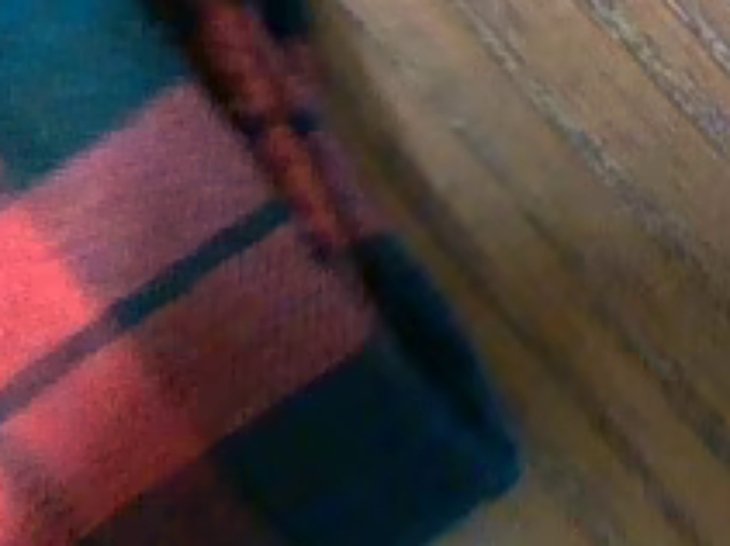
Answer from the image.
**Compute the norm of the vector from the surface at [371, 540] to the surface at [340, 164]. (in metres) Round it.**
0.04 m

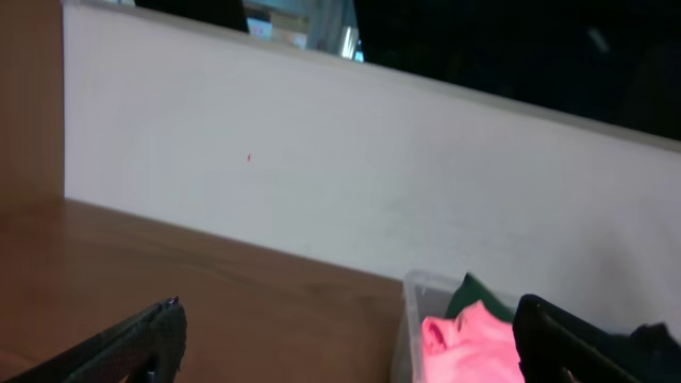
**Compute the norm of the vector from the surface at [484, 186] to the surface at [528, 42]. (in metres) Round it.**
0.27 m

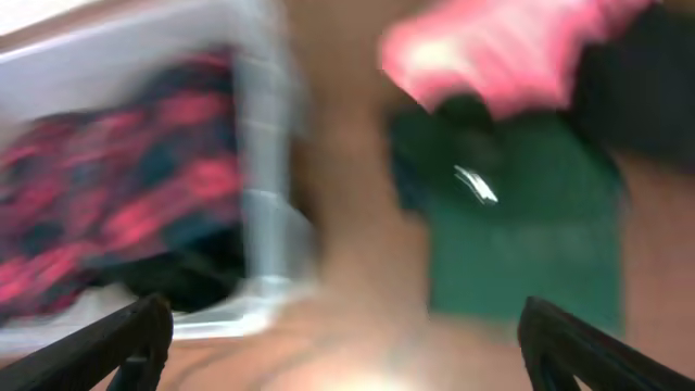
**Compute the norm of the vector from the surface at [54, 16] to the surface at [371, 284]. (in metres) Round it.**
0.62 m

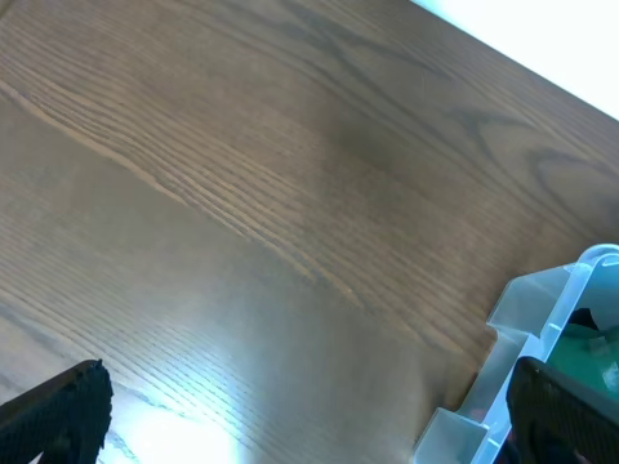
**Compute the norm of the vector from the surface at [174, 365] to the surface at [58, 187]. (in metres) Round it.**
0.23 m

